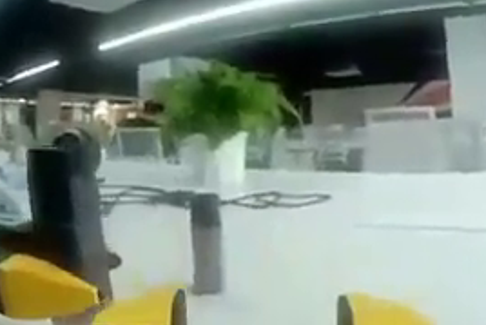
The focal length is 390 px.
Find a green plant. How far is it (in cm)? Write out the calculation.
Pixel: (220, 100)
Opposite edges: (162, 121), (276, 85)
Size in pixels = √((276 − 162)² + (121 − 85)²) = 120 px
Real size ≈ 30.4 cm
Distance = focal length × real size / size in pixels = 390 × 30.4 / 120 = 98.8 cm
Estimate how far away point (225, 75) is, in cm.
92.3
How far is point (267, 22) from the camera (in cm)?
468.9
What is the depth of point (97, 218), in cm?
17.3
